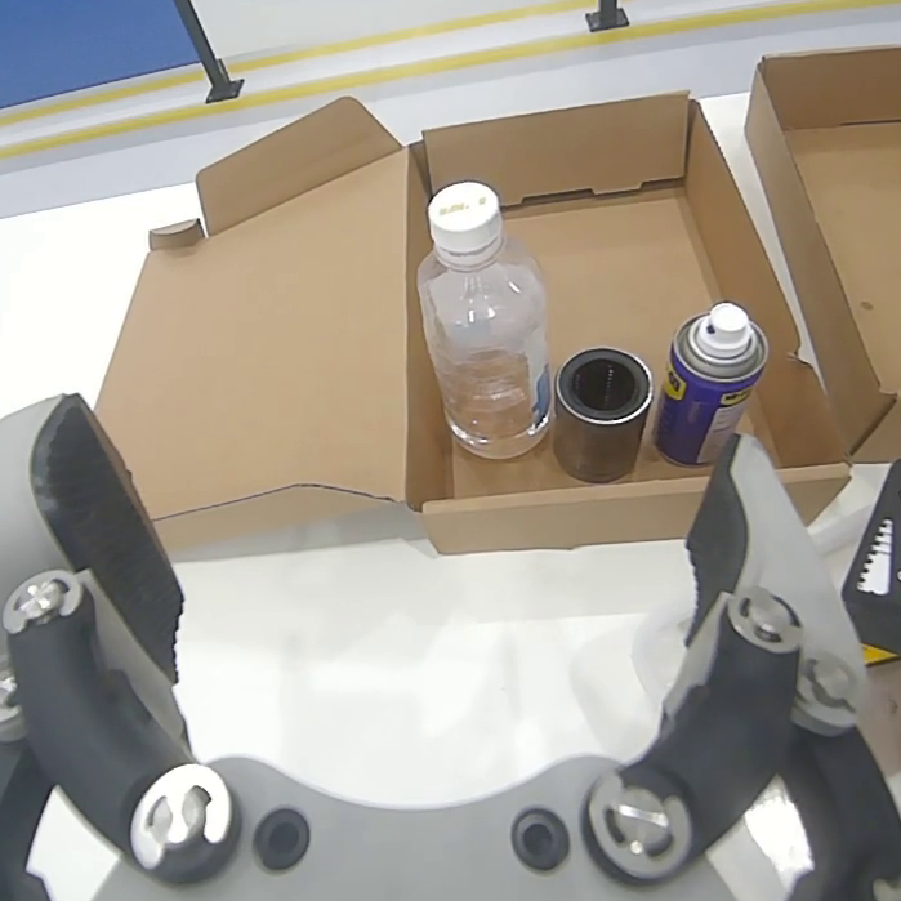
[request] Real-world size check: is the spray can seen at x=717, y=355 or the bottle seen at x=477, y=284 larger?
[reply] bottle
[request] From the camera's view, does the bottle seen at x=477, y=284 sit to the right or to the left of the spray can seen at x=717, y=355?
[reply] left
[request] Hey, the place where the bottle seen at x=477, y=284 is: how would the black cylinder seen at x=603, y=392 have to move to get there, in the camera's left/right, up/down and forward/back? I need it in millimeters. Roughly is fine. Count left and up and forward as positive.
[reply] 73, 51, -41
